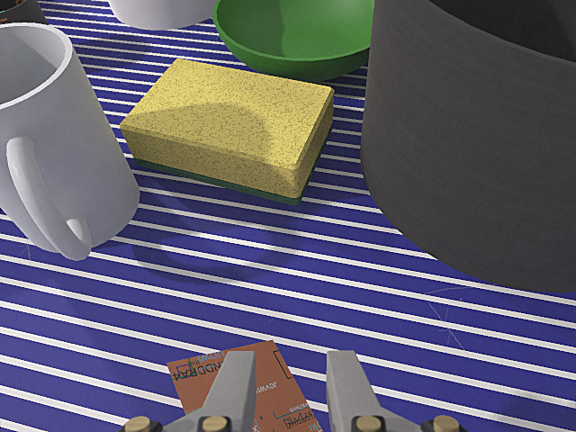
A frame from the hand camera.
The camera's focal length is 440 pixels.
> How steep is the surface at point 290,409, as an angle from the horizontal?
~36°
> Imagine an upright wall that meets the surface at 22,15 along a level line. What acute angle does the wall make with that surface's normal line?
~90°
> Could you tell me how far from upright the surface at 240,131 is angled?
~90°
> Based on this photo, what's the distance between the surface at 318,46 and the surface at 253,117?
~13 centimetres
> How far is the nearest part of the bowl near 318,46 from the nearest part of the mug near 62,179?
~10 centimetres
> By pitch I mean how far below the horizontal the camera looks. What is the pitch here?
~53°
